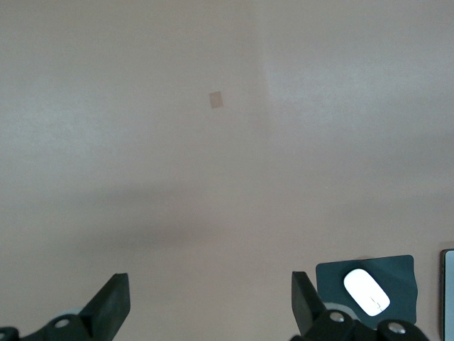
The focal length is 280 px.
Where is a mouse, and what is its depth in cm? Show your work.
Position in the image: (367, 293)
Opposite edges: (350, 272), (382, 311)
Apparent size = sqrt((382 - 350)^2 + (311 - 272)^2) = 50 px
True size ≈ 10.7 cm
Distance = focal length * true size / apparent size = 280 * 10.7 / 50 = 59.9 cm
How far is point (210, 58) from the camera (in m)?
0.525
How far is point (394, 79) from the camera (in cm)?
52.7
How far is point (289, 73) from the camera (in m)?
0.527
